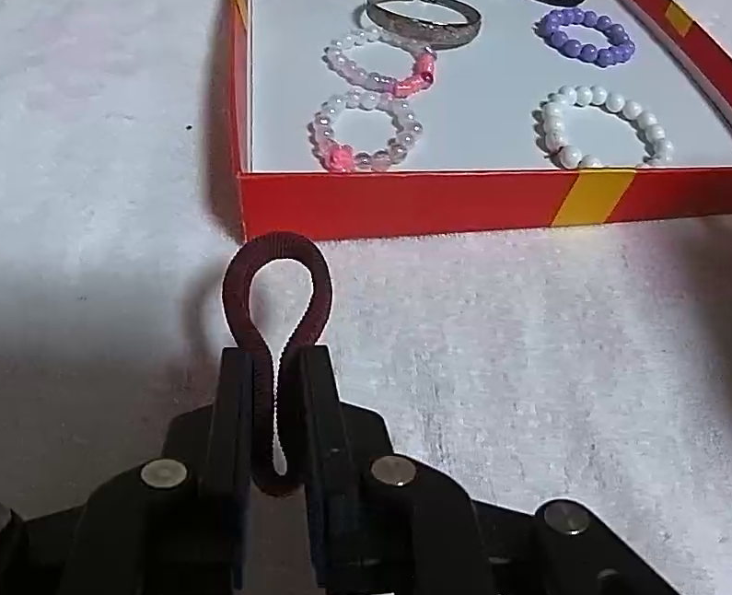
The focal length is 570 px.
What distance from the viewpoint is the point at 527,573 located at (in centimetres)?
7.4

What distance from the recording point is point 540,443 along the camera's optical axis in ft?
0.523

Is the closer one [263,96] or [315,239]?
[315,239]

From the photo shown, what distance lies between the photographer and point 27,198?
0.194 m

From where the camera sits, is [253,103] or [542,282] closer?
[542,282]

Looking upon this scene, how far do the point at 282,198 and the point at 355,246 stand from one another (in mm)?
33

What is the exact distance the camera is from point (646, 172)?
0.186m

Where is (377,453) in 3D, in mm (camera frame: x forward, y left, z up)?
(93, -2, -26)

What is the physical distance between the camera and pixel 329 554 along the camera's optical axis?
0.248 feet

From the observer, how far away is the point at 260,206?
176mm

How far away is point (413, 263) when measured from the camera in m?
0.193

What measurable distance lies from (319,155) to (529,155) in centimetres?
8.7

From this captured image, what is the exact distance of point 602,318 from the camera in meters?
0.185

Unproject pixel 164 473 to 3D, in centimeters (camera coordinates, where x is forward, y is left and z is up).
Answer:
(8.0, 3.0, -2.8)

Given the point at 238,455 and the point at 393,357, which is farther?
the point at 393,357

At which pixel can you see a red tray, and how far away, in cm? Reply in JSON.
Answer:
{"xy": [451, 206], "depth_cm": 18.8}

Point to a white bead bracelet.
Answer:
[605, 128]

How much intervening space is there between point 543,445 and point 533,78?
180 millimetres

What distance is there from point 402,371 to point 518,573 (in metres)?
0.097
